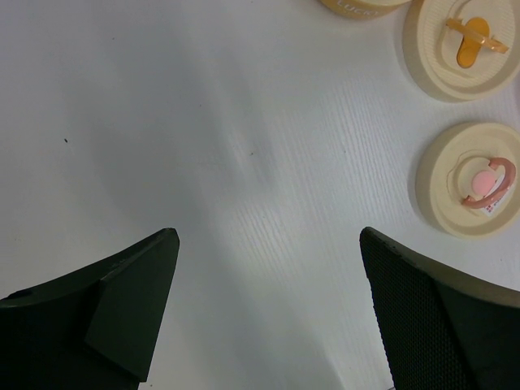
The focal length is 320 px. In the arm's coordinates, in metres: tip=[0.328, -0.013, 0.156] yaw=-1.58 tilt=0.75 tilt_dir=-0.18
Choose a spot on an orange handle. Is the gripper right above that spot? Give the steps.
Orange handle: at (456, 24)
Going straight down, the gripper lands at: (245, 196)
Gap right in the image ≈ 0.179 m
Gap up in the image ≈ 0.145 m
Image right, in the arm's axes = (cos(yaw), sin(yaw)) = (cos(-1.58), sin(-1.58)) = (-0.009, -1.000)
Image up, in the arm's axes = (-sin(yaw), cos(yaw)) = (1.000, -0.009)
Move = gap right × image right + gap up × image up = 0.179 × (-0.009, -1.000) + 0.145 × (1.000, -0.009) = (0.143, -0.180) m
New position = tip + move = (0.328, -0.013) + (0.143, -0.180) = (0.471, -0.193) m
Distance to move = √(0.143² + (-0.180)²) = 0.230 m
Lined up (within 0.02 m)? 0.230 ≥ 0.02, so no
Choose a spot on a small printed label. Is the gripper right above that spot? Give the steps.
Small printed label: at (490, 210)
Going straight down, the gripper lands at: (245, 196)
Gap right in the image ≈ 0.239 m
Gap up in the image ≈ -0.020 m
Image right, in the arm's axes = (cos(yaw), sin(yaw)) = (cos(-1.58), sin(-1.58)) = (-0.009, -1.000)
Image up, in the arm's axes = (-sin(yaw), cos(yaw)) = (1.000, -0.009)
Move = gap right × image right + gap up × image up = 0.239 × (-0.009, -1.000) + (-0.020) × (1.000, -0.009) = (-0.022, -0.239) m
New position = tip + move = (0.328, -0.013) + (-0.022, -0.239) = (0.306, -0.252) m
Distance to move = √((-0.022)² + (-0.239)²) = 0.240 m
Lined up (within 0.02 m)? 0.240 ≥ 0.02, so no
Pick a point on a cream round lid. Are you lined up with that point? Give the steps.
Cream round lid: at (466, 188)
Going straight down, the gripper lands at: (245, 196)
Gap right in the image ≈ 0.211 m
Gap up in the image ≈ 0.003 m
Image right, in the arm's axes = (cos(yaw), sin(yaw)) = (cos(-1.58), sin(-1.58)) = (-0.009, -1.000)
Image up, in the arm's axes = (-sin(yaw), cos(yaw)) = (1.000, -0.009)
Move = gap right × image right + gap up × image up = 0.211 × (-0.009, -1.000) + 0.003 × (1.000, -0.009) = (0.001, -0.211) m
New position = tip + move = (0.328, -0.013) + (0.001, -0.211) = (0.329, -0.224) m
Distance to move = √(0.001² + (-0.211)²) = 0.211 m
Lined up (within 0.02 m)? 0.211 ≥ 0.02, so no
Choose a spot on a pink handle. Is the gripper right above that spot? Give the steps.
Pink handle: at (499, 162)
Going straight down, the gripper lands at: (245, 196)
Gap right in the image ≈ 0.236 m
Gap up in the image ≈ 0.028 m
Image right, in the arm's axes = (cos(yaw), sin(yaw)) = (cos(-1.58), sin(-1.58)) = (-0.009, -1.000)
Image up, in the arm's axes = (-sin(yaw), cos(yaw)) = (1.000, -0.009)
Move = gap right × image right + gap up × image up = 0.236 × (-0.009, -1.000) + 0.028 × (1.000, -0.009) = (0.026, -0.236) m
New position = tip + move = (0.328, -0.013) + (0.026, -0.236) = (0.354, -0.249) m
Distance to move = √(0.026² + (-0.236)²) = 0.237 m
Lined up (within 0.02 m)? 0.237 ≥ 0.02, so no
